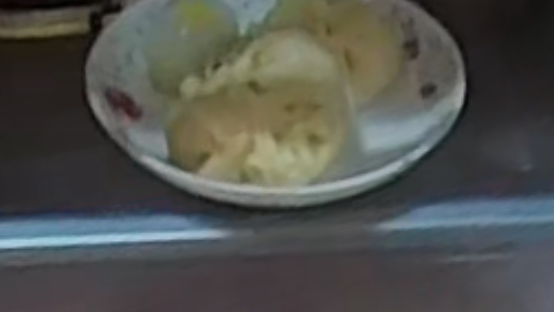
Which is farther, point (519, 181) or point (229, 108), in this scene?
point (519, 181)

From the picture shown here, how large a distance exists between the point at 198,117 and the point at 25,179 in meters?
0.24

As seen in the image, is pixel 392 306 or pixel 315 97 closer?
pixel 315 97

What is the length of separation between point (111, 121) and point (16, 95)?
0.19 metres

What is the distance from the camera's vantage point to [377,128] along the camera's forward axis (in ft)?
1.96

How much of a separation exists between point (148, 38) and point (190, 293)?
0.446 feet

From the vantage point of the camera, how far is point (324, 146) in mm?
547

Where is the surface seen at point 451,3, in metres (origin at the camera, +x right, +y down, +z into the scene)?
(0.091, -0.079, 0.672)

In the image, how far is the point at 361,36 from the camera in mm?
601

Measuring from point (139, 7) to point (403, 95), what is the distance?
0.452 feet

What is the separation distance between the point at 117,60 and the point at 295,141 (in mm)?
118

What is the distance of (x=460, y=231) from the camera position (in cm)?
56.4

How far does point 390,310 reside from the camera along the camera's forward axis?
676 millimetres

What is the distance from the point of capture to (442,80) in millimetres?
606

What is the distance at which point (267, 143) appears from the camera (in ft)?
1.78

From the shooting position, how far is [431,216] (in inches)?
22.22

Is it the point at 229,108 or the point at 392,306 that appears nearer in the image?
the point at 229,108

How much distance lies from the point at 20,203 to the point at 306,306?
196 millimetres

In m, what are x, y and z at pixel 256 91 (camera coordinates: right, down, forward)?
(-0.009, -0.027, 0.548)

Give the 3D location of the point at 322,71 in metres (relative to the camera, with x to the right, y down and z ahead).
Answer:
(0.019, -0.036, 0.558)

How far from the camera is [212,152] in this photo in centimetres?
55.0
